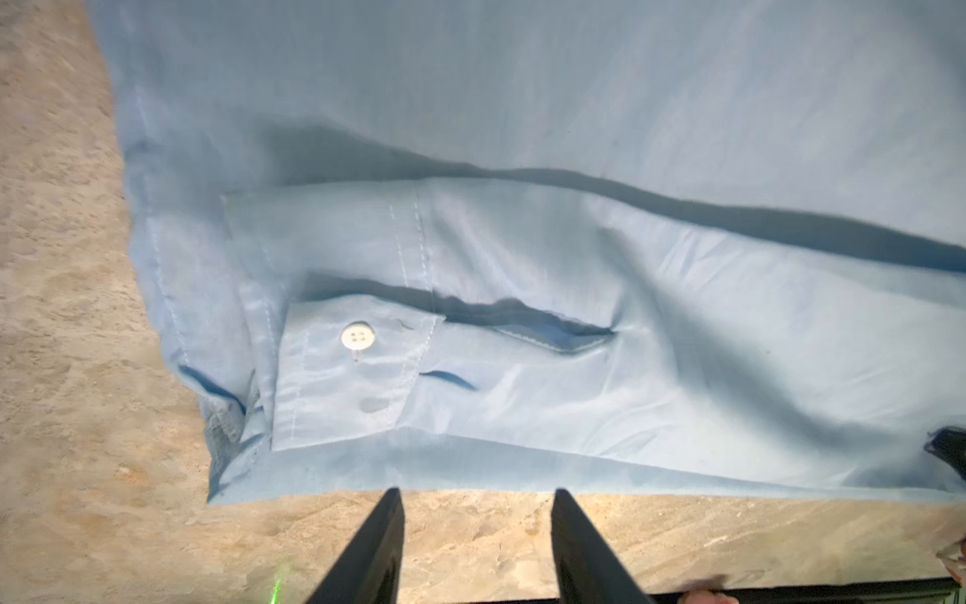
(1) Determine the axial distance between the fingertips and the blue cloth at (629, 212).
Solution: 6.9cm
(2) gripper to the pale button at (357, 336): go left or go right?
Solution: left
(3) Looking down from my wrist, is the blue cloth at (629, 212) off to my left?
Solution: no
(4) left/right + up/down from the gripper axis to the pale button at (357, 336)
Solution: left by 3.9cm, up by 2.8cm
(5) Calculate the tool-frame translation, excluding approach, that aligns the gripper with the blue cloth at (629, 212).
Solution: right by 6.0cm, up by 6.1cm
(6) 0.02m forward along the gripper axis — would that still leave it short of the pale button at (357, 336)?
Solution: yes
